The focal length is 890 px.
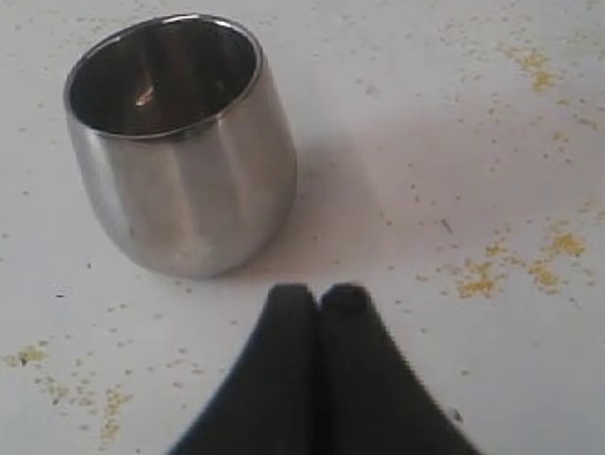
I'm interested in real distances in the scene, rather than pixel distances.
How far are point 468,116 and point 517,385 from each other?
126 mm

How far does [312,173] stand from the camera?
0.354 metres

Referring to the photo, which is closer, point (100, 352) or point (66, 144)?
point (100, 352)

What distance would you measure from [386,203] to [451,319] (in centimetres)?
5.8

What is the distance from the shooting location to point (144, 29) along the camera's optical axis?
0.306 metres

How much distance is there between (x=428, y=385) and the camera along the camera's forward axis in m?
0.283

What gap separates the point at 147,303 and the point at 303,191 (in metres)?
0.073

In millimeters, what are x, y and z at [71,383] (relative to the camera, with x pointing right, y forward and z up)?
(-76, 303, -50)

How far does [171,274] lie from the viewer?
31.5cm

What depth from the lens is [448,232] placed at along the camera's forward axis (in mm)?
323

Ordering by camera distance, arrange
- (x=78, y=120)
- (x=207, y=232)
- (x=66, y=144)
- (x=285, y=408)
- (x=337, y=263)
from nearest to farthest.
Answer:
(x=285, y=408) < (x=78, y=120) < (x=207, y=232) < (x=337, y=263) < (x=66, y=144)

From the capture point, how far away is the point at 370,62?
0.399 meters

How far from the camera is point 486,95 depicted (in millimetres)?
372

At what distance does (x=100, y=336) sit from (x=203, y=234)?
0.178 feet

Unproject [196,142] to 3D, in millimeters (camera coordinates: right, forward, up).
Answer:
(-32, 270, 26)

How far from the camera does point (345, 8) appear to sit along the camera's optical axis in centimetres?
43.4

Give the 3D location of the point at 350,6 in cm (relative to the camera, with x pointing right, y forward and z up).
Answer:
(2.4, 43.3, 10.9)

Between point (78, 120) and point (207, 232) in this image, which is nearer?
point (78, 120)

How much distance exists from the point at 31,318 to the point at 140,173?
0.083m

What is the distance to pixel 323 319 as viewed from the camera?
106 millimetres

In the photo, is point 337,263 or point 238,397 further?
point 337,263

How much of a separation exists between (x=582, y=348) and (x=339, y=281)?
8.2 centimetres

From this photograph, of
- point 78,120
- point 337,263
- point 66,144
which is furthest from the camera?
point 66,144
